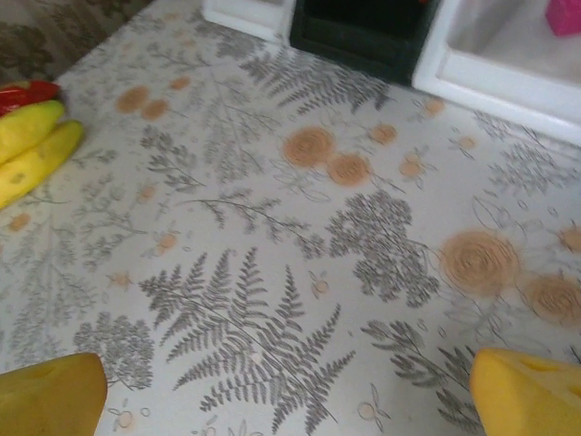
> In the gripper frame, how far must I translate up or down so I'm aligned with the pink lego at column 571, row 22?
Up 9.3 cm
> Could you work out how far sideways the hand must move to line up with the pink lego at column 571, row 22?
Right 20.6 cm
> The pink lego at column 571, row 22: still ahead of the fingertips after they advance 33 cm in the direction they face? True or false?
False
